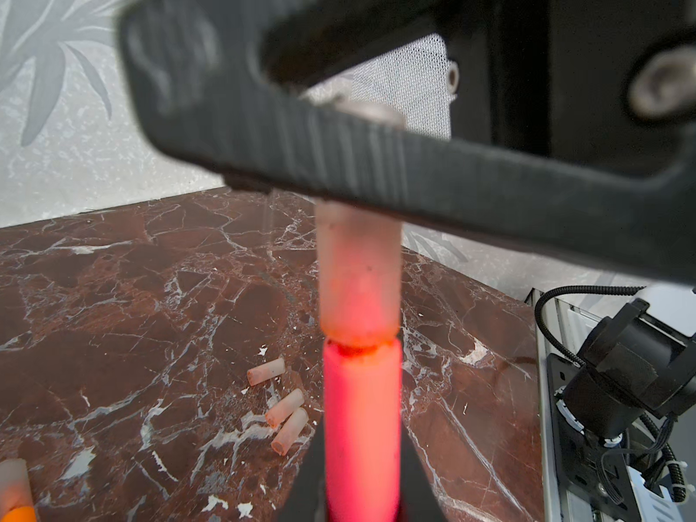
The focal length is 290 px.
(1) How far off is the point at <48, 302> from whoever took this picture, in millimetres?
Solution: about 339 mm
(2) Depth to the point at <251, 498>, please. Give it in millimetres.
Solution: about 228 mm
(3) what depth is the point at <118, 393> at
Give it in millimetres.
Solution: about 273 mm
(4) I'd like the distance from the camera to the point at <607, 381>. Give it in millimetres.
Solution: about 293 mm
